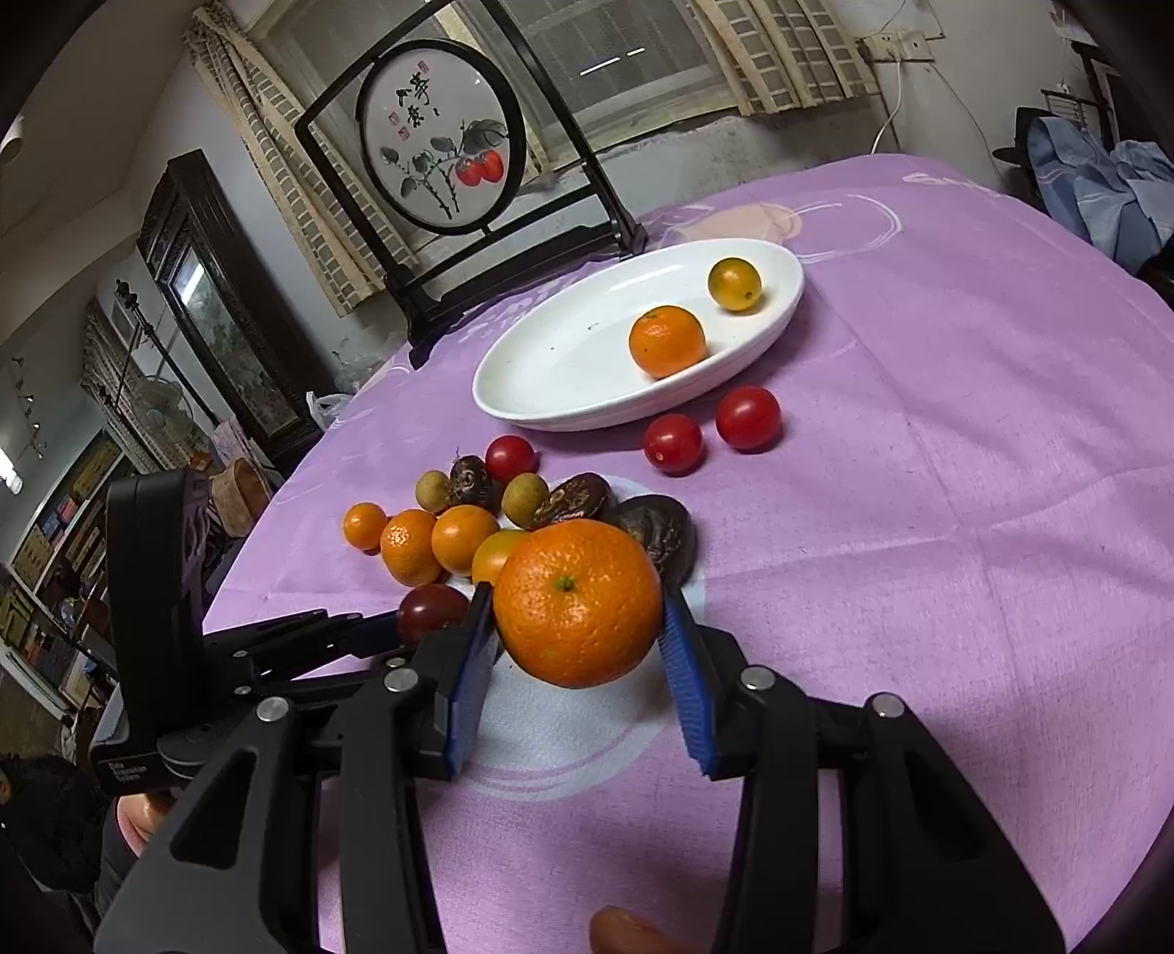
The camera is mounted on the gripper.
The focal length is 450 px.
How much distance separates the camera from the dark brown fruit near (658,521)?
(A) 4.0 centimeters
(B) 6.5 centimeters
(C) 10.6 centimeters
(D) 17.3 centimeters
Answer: (D) 17.3 centimeters
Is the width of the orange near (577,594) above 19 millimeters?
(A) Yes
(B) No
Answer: (A) Yes
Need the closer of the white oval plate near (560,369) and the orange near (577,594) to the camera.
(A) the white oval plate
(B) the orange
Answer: (B) the orange
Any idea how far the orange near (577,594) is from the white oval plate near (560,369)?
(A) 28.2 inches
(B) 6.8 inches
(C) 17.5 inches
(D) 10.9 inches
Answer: (D) 10.9 inches
